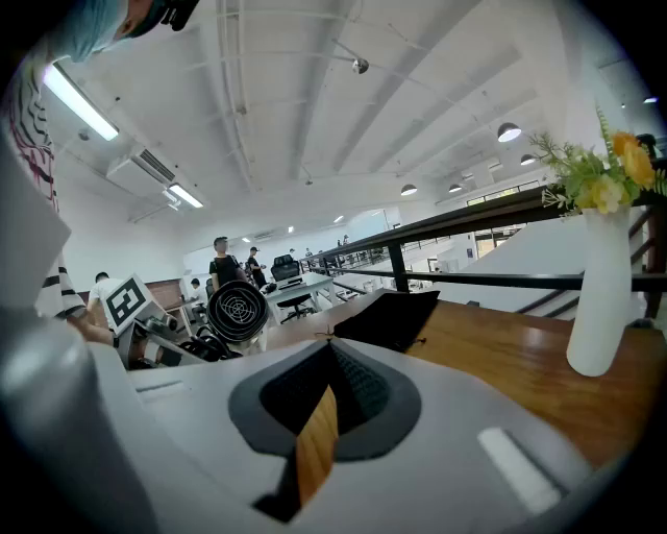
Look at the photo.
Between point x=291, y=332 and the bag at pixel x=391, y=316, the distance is 0.41m.
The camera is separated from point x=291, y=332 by 0.63m.
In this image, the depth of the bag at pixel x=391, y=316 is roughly 0.56m.
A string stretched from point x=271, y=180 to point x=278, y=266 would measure 2.85m.
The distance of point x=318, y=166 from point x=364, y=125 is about 1.71m.
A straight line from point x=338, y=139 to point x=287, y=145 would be 1.26m long.
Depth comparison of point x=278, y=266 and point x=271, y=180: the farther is point x=271, y=180.
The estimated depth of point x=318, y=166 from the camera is 4.17m.
